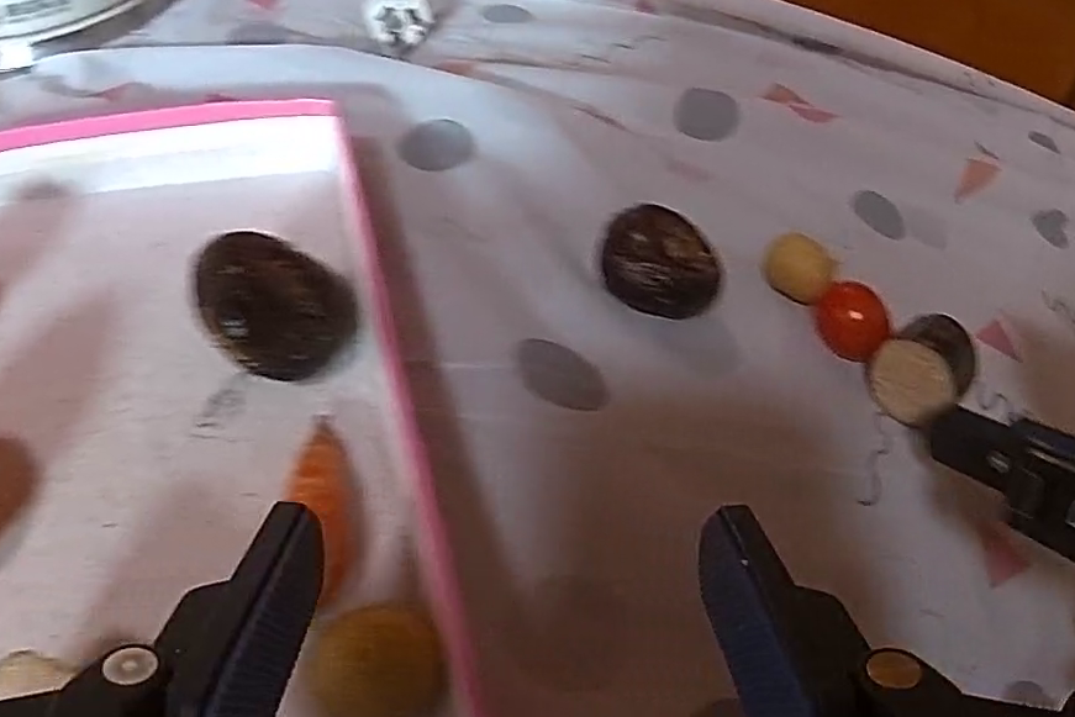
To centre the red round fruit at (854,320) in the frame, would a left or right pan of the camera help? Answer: right
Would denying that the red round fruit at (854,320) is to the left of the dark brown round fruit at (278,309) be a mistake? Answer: no
